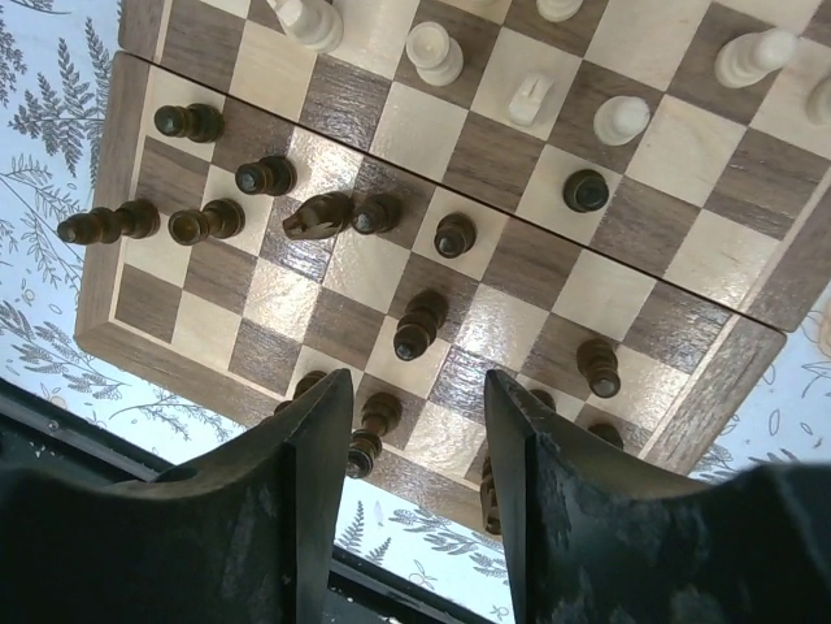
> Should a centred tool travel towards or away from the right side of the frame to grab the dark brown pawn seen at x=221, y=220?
away from
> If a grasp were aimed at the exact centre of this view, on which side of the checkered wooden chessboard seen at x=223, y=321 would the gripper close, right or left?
right
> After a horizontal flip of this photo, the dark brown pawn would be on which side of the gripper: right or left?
right
